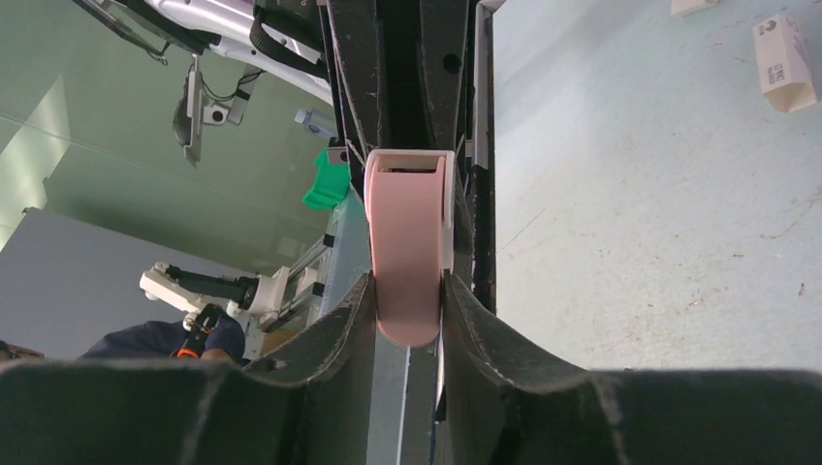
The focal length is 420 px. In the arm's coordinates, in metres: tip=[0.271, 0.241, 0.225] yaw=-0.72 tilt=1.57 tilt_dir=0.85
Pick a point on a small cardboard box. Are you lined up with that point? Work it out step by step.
Small cardboard box: at (783, 55)
Spot straight below the gripper: (709, 392)
Gap right in the picture ≈ 0.129 m
Gap up in the picture ≈ 0.158 m
Picture right, in the arm's axes = (cos(yaw), sin(yaw)) = (cos(-0.72), sin(-0.72)) = (0.752, -0.659)
Picture up, in the arm's axes = (-sin(yaw), cos(yaw)) = (0.659, 0.752)
Move = gap right * picture right + gap up * picture up = 0.129 * (0.752, -0.659) + 0.158 * (0.659, 0.752) = (0.201, 0.034) m
New position = tip + move = (0.271, 0.241) + (0.201, 0.034) = (0.472, 0.275) m
Length of the move = sqrt(0.201^2 + 0.034^2) = 0.204 m
Lined up (within 0.02 m)? 0.204 >= 0.02, so no
